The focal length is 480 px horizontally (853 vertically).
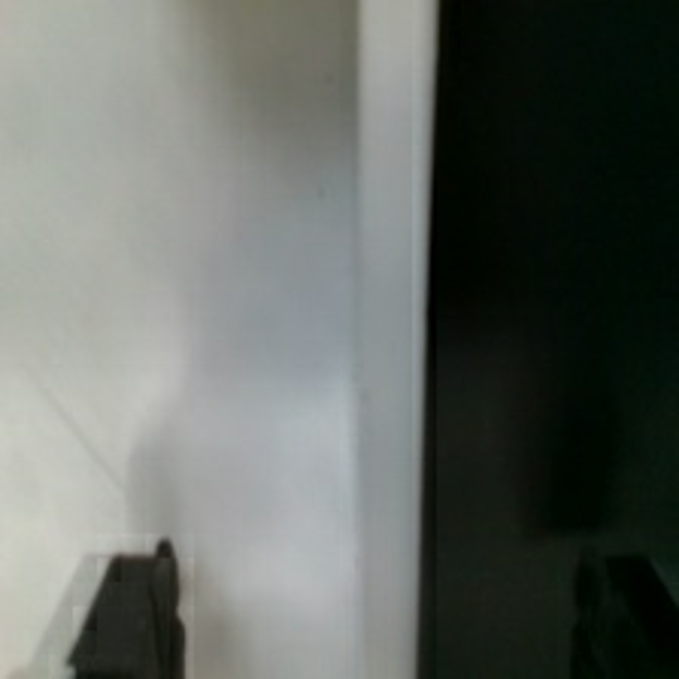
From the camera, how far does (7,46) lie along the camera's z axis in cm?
7.8

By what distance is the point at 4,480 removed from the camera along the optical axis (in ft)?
0.312

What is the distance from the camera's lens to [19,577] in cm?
10.0

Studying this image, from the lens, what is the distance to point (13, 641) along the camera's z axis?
0.102m
